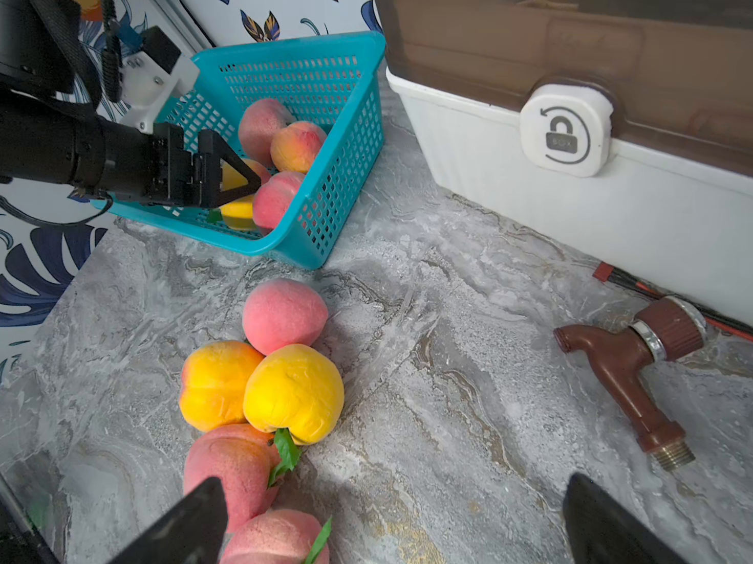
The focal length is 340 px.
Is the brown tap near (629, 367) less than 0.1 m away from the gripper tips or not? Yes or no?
no

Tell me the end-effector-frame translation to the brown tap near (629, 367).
right: 0.160 m / down: 0.058 m / forward: 0.134 m

